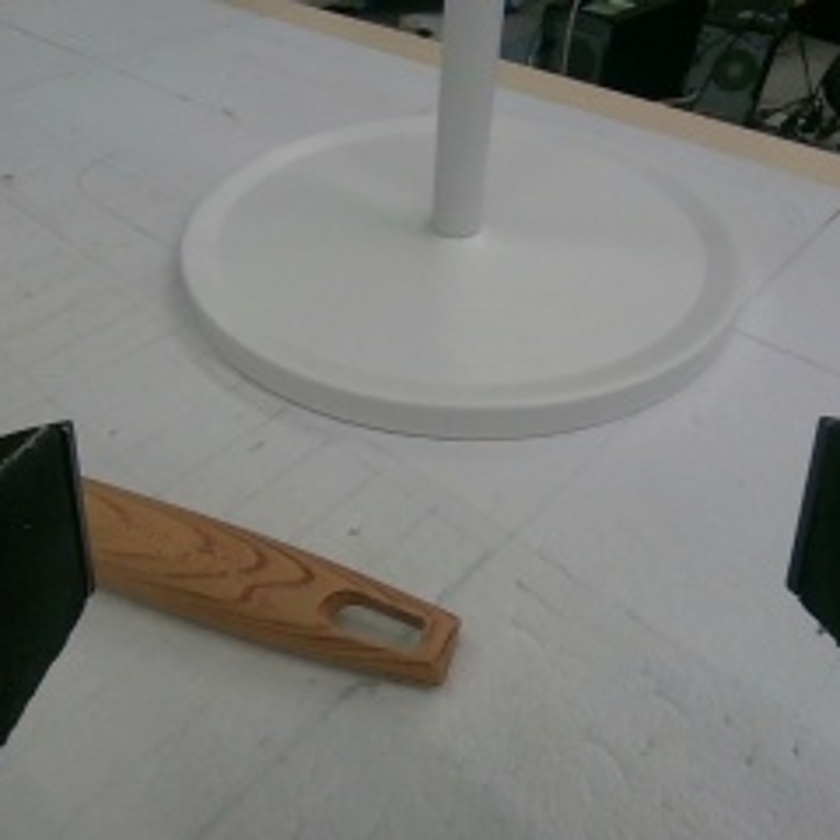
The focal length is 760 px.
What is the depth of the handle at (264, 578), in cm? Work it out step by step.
Physical span ~ 2.1 cm
Endpoints: (244, 637), (277, 545)
Span in pixels = sqrt((277 - 244)**2 + (637 - 545)**2) = 98 px
Depth = focal length * physical span / span in pixels = 760 * 2.1 / 98 = 16.3 cm
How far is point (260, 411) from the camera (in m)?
0.231
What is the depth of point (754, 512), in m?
0.199
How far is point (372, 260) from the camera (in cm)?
27.4
